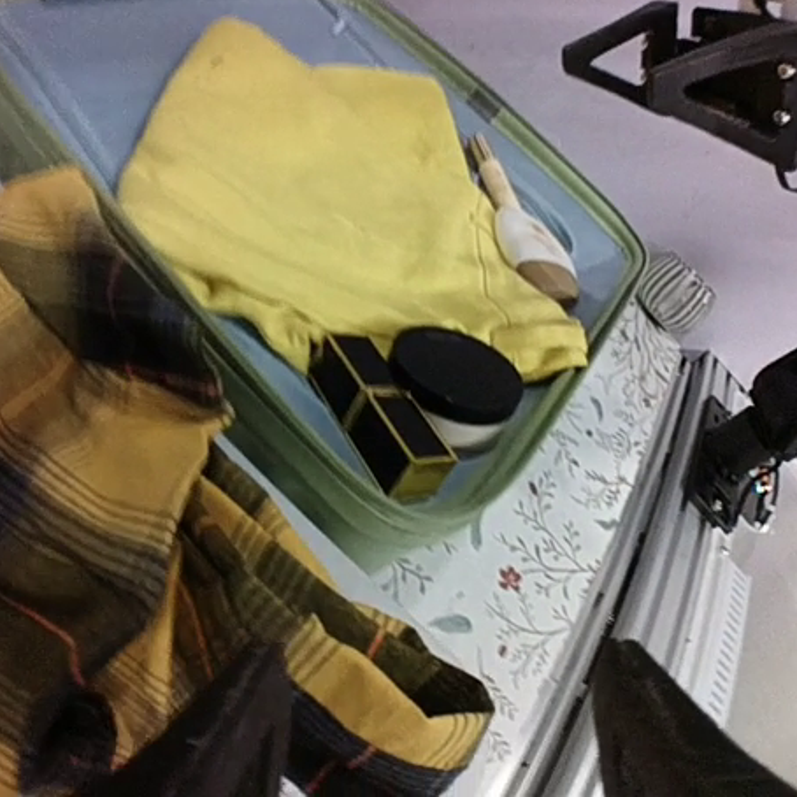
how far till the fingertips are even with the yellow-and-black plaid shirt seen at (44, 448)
Around 52 mm

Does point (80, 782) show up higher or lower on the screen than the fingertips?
Lower

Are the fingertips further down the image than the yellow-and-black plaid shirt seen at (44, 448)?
Yes

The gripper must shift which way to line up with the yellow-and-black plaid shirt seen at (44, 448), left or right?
Left

